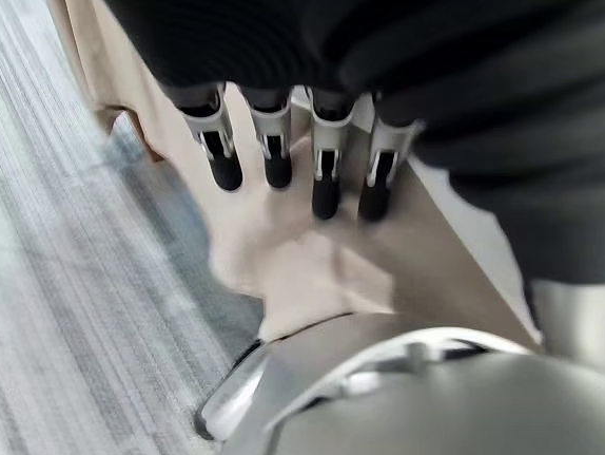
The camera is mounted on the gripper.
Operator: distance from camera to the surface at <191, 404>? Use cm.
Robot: 48.4 cm
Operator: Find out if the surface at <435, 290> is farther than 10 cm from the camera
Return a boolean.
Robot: True
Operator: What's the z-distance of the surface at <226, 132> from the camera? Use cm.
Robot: 13.0 cm
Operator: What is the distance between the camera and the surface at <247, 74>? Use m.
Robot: 0.075 m
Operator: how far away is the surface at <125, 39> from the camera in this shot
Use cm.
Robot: 28.6 cm
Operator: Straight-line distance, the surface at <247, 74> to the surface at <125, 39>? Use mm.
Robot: 284 mm
